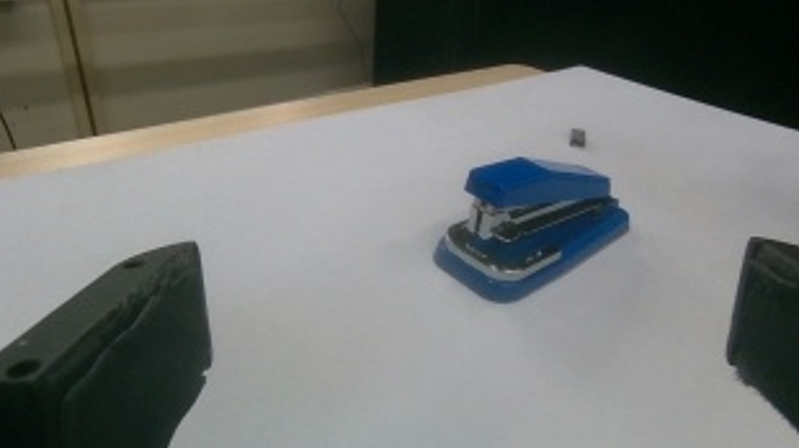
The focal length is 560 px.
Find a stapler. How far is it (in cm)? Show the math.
Location: (547, 217)
Opposite edges: (490, 165), (554, 277)
Size in the image = sqrt((554 - 490)^2 + (277 - 165)^2) = 129 px
True size ≈ 7.1 cm
Distance from the camera = focal length * true size / size in the image = 560 * 7.1 / 129 = 30.8 cm
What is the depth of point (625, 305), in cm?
29.6
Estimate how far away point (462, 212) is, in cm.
36.7
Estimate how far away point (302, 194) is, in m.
0.37
